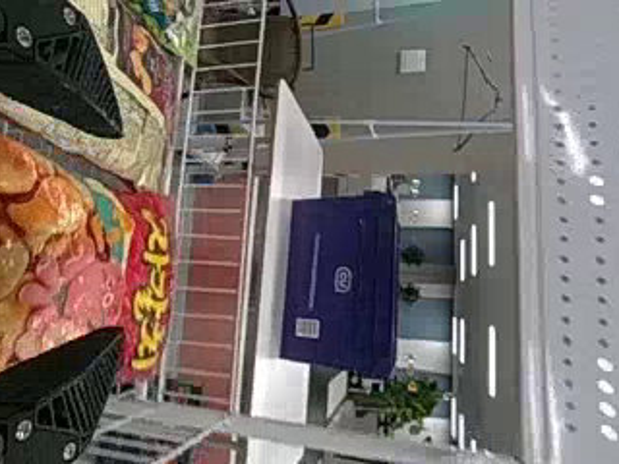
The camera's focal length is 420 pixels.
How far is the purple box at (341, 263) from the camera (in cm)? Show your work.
True size ≈ 49.1 cm
Edges: (338, 365), (343, 197)
Size in pixels = √((343 − 338)² + (365 − 197)²) = 168 px
Distance from the camera = focal length × true size / size in pixels = 420 × 49.1 / 168 = 122.8 cm
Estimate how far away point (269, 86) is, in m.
1.653
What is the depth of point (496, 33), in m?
2.055
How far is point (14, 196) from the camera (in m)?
0.226
